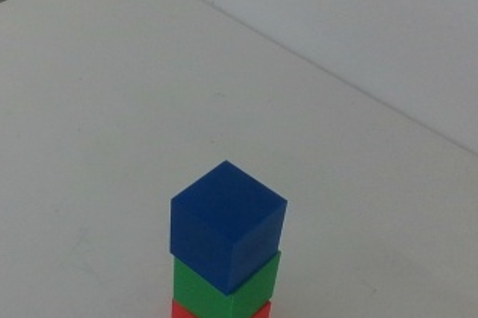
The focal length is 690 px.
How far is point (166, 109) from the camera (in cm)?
69.5
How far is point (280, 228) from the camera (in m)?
0.428
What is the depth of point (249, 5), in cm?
79.1
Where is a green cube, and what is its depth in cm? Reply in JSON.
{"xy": [225, 311], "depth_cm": 44.2}
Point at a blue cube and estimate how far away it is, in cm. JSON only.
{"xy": [228, 211], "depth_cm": 40.5}
